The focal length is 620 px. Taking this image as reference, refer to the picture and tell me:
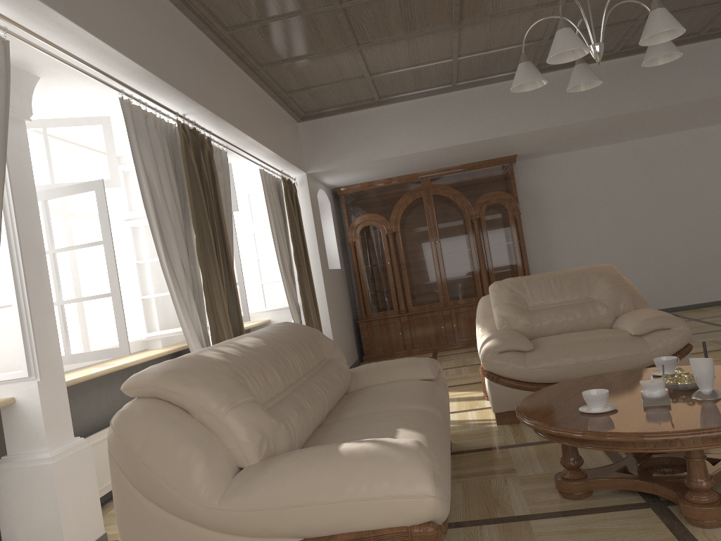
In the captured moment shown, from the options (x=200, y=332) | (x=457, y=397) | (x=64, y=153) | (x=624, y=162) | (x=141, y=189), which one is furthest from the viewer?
(x=624, y=162)

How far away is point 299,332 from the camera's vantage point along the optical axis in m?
3.36

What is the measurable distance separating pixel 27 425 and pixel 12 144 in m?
1.28

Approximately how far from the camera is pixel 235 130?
4598 mm

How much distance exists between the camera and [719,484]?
8.44 feet

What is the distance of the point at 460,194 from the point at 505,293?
11.5ft

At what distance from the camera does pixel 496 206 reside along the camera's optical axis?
7892 mm

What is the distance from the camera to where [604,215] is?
8247 mm

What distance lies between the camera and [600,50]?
265 cm

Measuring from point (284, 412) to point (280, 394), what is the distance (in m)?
0.17

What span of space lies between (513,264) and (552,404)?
527 cm

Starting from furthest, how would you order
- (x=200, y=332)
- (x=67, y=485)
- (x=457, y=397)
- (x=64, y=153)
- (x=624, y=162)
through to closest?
(x=624, y=162), (x=457, y=397), (x=64, y=153), (x=200, y=332), (x=67, y=485)

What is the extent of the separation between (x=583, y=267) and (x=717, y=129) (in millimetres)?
4779

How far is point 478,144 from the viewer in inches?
265

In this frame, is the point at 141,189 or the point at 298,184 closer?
the point at 141,189

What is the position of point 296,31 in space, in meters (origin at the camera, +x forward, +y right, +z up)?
(4.48, -0.46, 1.71)

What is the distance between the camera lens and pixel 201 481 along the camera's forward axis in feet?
6.19

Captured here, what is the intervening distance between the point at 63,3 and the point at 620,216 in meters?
7.35

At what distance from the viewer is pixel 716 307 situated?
791 centimetres

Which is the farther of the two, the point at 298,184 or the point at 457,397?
the point at 298,184

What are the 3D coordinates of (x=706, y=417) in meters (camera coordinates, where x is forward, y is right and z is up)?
(2.22, 1.23, -0.52)

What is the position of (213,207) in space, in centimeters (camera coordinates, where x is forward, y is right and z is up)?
(414, -97, 42)

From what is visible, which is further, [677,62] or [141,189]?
[677,62]
